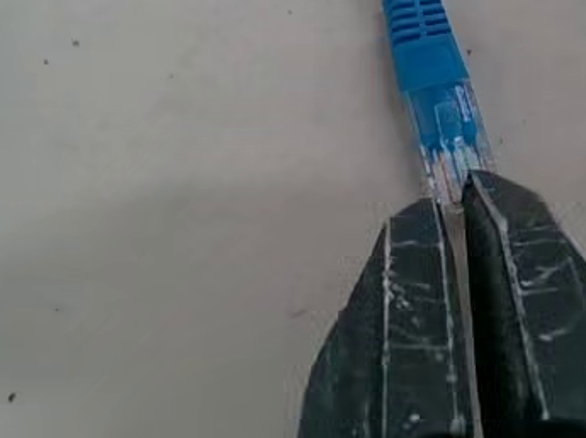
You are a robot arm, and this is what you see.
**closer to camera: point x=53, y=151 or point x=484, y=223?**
point x=484, y=223

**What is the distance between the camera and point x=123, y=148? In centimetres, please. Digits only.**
12.5

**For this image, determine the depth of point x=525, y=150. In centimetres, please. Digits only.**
10.7

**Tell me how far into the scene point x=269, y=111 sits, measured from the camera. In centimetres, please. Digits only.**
12.0

